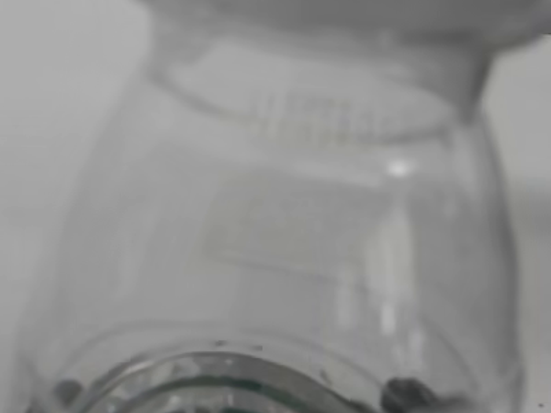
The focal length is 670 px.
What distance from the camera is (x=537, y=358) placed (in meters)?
0.237

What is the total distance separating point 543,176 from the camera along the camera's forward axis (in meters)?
0.350

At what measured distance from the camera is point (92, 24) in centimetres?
45.6

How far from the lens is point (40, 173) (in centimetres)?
30.1

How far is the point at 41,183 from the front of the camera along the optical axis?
0.295 metres

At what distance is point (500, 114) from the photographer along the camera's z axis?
40.6 centimetres

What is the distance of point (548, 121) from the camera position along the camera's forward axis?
407mm

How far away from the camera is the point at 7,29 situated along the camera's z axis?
42.0 cm

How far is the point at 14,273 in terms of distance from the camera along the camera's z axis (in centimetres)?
24.4
